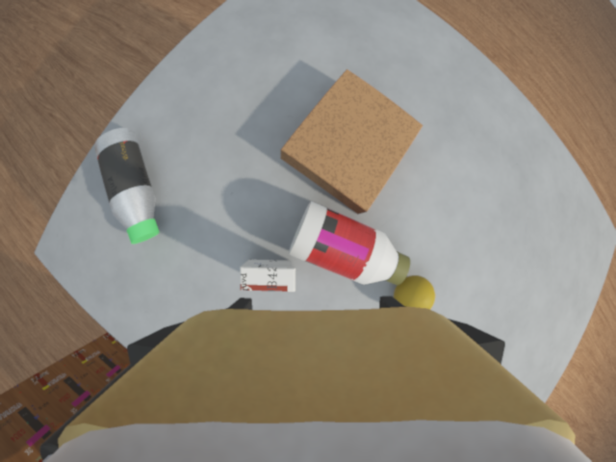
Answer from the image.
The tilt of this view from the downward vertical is 6 degrees.
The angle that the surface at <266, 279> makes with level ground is 0 degrees.
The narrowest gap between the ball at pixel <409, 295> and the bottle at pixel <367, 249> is 5 millimetres.
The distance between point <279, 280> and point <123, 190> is 162 millimetres.
